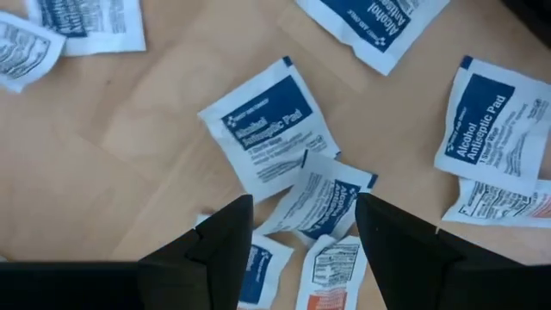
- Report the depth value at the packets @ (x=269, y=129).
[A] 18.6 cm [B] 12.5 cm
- [B]
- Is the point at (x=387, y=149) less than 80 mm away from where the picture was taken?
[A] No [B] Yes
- [A]
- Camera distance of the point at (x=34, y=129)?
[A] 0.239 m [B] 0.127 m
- [B]
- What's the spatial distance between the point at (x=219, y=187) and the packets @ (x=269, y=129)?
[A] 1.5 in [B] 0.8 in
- [A]
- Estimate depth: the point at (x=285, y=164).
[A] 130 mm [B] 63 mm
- [A]
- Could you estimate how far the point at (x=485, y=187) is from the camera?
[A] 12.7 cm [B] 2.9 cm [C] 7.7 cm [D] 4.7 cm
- [A]
